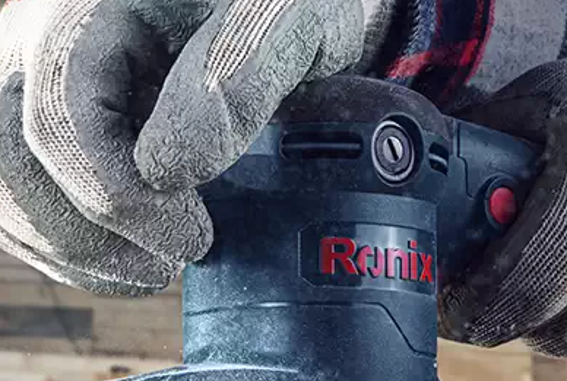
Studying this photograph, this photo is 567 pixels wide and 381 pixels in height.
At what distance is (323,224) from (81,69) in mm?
156

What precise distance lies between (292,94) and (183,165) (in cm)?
11

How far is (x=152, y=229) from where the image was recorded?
0.72m

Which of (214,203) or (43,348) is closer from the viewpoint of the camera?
(214,203)

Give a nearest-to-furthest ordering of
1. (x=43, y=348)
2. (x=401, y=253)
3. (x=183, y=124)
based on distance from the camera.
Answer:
(x=183, y=124) → (x=401, y=253) → (x=43, y=348)

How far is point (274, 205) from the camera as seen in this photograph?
78 centimetres

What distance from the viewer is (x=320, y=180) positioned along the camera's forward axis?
2.56 feet

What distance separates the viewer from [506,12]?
0.95 meters

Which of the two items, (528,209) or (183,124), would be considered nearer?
(183,124)

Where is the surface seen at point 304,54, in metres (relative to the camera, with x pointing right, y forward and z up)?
(0.01, 0.74, 0.06)

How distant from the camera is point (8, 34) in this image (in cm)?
74

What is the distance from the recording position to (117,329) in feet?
16.7

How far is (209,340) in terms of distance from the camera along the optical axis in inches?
31.3

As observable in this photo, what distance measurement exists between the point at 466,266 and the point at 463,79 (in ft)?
0.37

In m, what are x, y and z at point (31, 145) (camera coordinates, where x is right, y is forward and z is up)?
(-0.11, 0.69, 0.02)

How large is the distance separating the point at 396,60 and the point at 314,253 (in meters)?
0.15

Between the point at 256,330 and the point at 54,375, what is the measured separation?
3.55 metres

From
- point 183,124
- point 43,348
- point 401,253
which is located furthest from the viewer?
point 43,348

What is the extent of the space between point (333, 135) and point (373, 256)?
0.21ft

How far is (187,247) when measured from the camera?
0.75 m

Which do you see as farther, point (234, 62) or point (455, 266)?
point (455, 266)

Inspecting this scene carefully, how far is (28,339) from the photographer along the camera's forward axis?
545cm

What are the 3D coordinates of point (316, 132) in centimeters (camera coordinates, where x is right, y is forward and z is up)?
(2, 78, 3)
